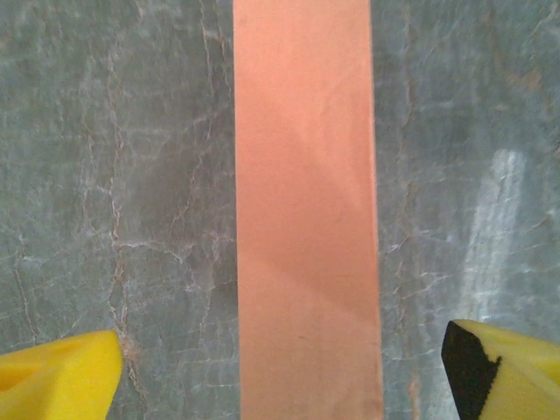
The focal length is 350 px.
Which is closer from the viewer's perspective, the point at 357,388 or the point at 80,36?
the point at 357,388

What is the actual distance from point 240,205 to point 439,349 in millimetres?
162

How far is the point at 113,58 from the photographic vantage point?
0.214 metres

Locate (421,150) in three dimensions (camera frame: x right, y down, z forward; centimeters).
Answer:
(8.5, -3.5, 20.1)

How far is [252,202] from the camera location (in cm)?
10.0

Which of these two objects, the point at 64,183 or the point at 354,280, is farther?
the point at 64,183

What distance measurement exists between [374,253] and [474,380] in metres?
0.038

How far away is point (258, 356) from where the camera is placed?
0.098 m

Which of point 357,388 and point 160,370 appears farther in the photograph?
point 160,370

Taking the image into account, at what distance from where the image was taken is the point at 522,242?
195 millimetres

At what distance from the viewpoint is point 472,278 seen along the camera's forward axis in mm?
196

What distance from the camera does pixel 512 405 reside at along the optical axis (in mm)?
69

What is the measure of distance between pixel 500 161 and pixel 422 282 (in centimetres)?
8.4

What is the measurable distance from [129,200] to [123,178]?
0.57 inches

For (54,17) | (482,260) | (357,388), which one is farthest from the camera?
(54,17)

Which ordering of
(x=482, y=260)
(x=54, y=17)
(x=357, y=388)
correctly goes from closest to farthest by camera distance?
1. (x=357, y=388)
2. (x=482, y=260)
3. (x=54, y=17)

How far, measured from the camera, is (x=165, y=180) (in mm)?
208

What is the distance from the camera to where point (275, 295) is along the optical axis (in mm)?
99

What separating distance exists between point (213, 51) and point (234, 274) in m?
0.137

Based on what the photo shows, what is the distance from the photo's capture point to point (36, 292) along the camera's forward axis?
209mm

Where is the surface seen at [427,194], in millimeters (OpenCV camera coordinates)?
(88, -9, 199)

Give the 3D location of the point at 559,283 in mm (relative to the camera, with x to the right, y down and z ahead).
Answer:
(161, 41, 193)

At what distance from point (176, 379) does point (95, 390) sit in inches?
5.20
